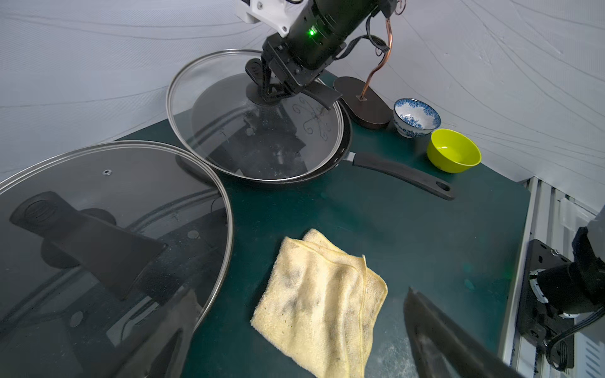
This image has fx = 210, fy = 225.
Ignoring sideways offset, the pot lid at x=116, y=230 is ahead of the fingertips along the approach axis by 8.6 cm.
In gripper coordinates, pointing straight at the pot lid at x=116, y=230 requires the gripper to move down.
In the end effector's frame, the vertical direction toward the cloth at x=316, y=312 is down.
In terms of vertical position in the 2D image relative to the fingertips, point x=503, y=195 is further up.
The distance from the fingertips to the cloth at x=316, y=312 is 23.3 cm.
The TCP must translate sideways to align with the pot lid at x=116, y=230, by 16.0 cm left.
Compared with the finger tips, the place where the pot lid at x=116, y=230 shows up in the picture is higher.
